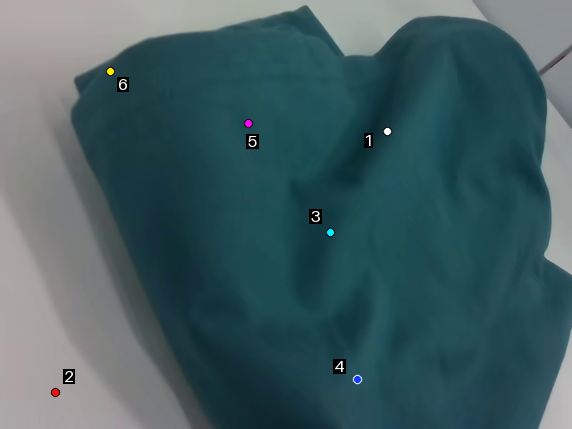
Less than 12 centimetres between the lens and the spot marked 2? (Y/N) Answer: N.
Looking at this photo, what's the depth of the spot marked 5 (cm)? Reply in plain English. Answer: Estimated at 21.2 centimetres.
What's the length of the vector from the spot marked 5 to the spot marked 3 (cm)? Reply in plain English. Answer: Somewhere around 5.6 centimetres.
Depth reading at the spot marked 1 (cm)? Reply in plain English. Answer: It's roughly 26.7 centimetres from the lens.
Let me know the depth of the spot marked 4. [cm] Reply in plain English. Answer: Its depth is about 20.6 centimetres.
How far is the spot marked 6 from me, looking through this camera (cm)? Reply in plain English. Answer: Close to 20.1 centimetres.
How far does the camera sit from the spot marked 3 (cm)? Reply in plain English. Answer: 22.7 centimetres, roughly.
